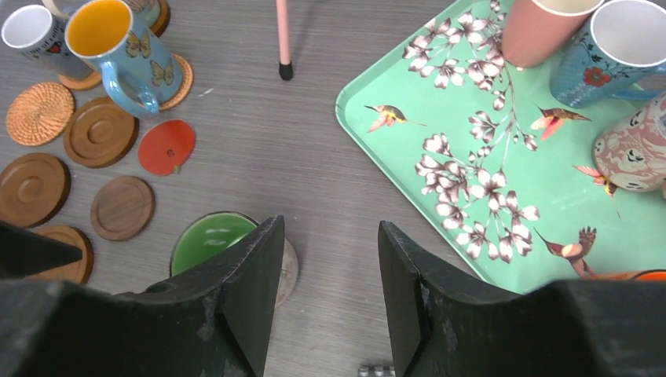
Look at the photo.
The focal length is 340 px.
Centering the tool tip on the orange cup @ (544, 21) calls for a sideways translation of 22.9 cm to the right.
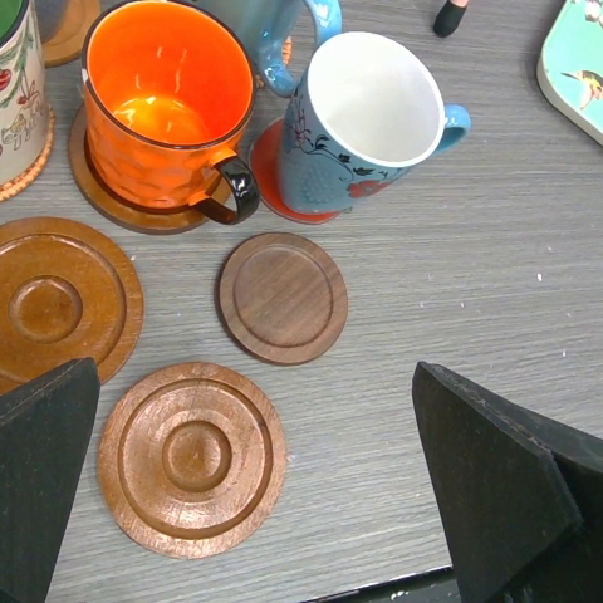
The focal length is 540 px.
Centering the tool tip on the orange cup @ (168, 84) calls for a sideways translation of 5.5 cm to the left.
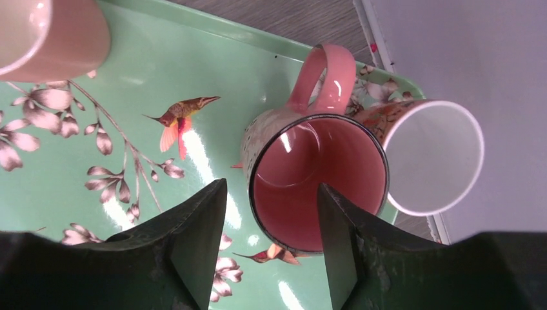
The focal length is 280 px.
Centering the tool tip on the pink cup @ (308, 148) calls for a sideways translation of 3.3 cm to the right.
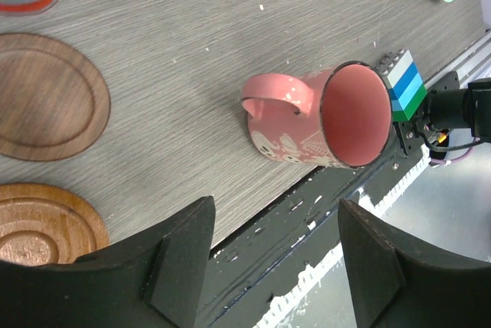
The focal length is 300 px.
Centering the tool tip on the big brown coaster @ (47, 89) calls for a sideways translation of 16.5 cm to the left.
